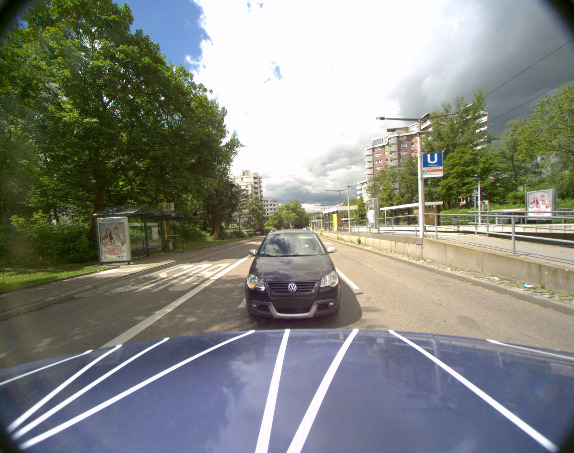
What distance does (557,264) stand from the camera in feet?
14.0

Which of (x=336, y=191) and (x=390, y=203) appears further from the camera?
(x=390, y=203)

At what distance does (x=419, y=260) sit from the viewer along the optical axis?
7.68 m

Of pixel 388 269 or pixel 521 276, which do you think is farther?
pixel 388 269

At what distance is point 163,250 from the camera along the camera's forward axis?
1364 cm

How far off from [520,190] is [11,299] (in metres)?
57.2

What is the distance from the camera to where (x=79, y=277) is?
735 centimetres

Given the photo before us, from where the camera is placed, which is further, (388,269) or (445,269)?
(388,269)

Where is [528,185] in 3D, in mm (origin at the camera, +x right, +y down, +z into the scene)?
(48526, -8740, 40683)

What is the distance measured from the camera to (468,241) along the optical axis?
23.1ft

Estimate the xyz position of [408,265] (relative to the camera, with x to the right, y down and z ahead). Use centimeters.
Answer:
(445, 135, 746)

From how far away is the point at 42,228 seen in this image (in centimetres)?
1127

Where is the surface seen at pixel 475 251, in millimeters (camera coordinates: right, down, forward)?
(5359, 660, 5778)

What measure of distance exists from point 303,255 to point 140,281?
6272 mm

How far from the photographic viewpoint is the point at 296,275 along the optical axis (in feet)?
11.0

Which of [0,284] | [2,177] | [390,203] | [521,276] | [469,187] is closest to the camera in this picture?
[521,276]

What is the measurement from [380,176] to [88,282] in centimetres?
7327

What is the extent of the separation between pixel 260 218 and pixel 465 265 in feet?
136

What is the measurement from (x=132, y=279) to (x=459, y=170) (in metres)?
47.5

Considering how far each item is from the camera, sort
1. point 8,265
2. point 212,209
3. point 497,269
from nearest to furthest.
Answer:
point 497,269, point 8,265, point 212,209

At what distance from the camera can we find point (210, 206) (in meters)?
26.9

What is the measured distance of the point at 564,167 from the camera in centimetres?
2705

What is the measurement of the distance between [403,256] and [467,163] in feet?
136
